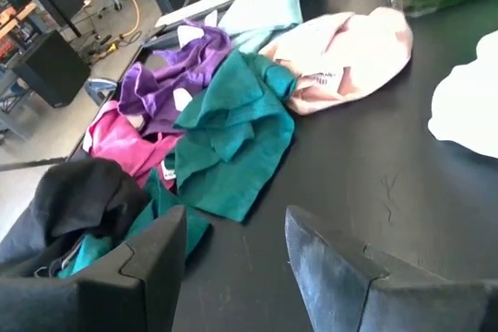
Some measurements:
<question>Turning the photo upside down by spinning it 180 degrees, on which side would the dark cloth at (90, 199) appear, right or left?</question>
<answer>right</answer>
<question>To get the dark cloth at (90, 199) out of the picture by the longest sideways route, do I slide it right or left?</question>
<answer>right</answer>
